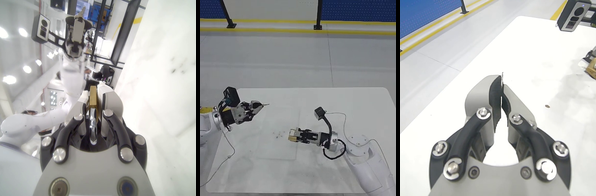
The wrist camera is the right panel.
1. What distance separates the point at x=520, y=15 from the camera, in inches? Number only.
83.1
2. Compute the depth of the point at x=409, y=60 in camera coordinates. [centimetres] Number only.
159.1
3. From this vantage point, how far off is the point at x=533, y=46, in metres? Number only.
0.544
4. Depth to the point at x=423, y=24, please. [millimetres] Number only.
1839
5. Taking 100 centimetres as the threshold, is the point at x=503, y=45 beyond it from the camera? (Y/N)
N
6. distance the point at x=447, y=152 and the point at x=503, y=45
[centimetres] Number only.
57.1
